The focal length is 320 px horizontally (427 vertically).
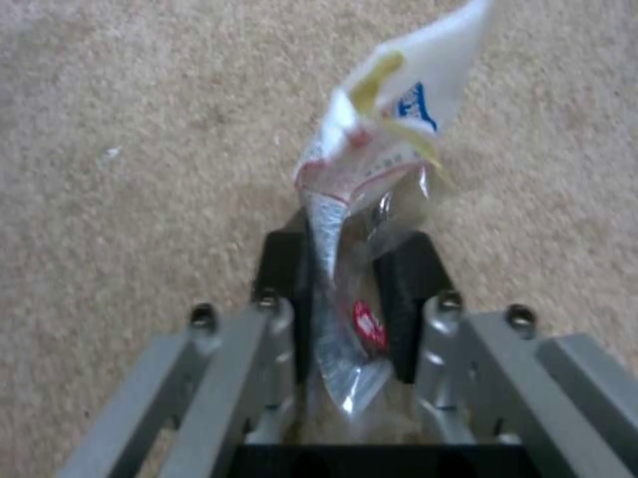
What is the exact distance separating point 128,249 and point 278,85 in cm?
9.3

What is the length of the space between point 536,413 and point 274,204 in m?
0.10

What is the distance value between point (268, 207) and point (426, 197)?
67mm

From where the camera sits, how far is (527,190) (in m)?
0.15

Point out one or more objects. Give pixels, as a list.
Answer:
- crinkled white packet (391, 127)

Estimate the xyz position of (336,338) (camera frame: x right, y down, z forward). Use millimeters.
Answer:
(5, 24, 102)

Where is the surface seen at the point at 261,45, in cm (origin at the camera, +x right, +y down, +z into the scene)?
(-3.3, -8.1, 18.2)

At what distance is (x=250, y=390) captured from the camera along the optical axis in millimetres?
65

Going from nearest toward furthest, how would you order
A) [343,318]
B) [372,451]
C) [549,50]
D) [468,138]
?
[372,451]
[343,318]
[468,138]
[549,50]

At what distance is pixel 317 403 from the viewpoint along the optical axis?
0.10m

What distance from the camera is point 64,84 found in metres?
0.15

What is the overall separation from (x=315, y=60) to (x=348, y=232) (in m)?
0.10

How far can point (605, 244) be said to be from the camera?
13.6 centimetres

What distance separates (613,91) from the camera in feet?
0.62

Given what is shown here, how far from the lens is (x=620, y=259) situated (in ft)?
0.44

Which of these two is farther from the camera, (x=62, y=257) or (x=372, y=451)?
(x=62, y=257)

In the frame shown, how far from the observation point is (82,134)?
0.14 meters
